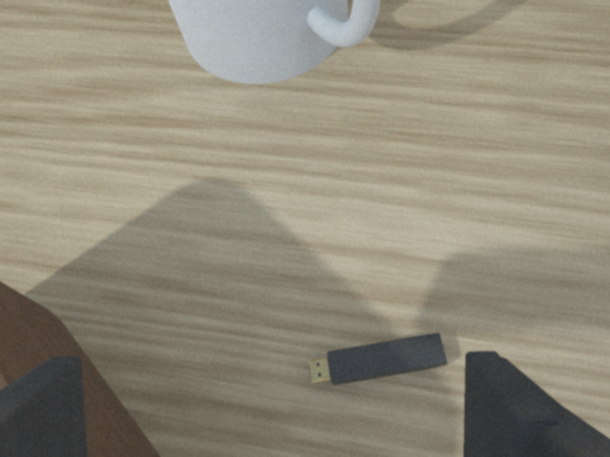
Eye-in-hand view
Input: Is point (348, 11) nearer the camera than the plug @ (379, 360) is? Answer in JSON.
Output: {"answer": false}
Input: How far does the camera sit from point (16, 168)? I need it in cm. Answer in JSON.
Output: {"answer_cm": 25.1}
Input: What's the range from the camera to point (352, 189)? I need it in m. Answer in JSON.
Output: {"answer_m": 0.227}
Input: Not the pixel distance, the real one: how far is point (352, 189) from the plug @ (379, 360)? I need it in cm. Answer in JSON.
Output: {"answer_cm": 7.3}
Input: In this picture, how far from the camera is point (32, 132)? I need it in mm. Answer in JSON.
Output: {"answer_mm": 260}
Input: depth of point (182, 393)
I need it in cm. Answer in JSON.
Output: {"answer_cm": 19.7}
